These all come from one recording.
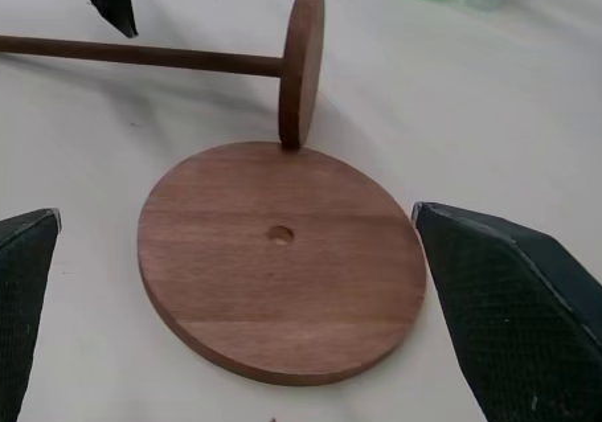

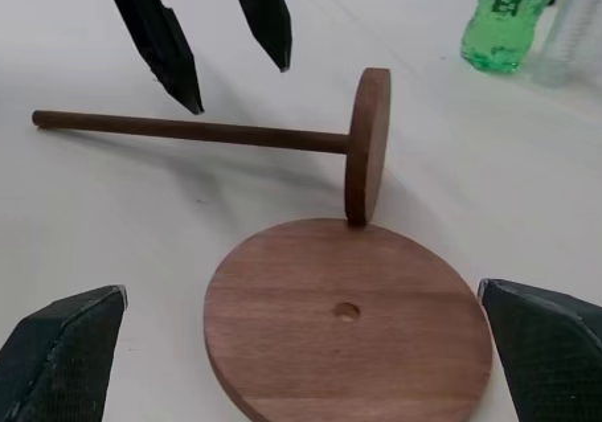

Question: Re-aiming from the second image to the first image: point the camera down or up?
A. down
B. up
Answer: A

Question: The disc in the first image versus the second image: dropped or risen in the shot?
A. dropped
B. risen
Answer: B

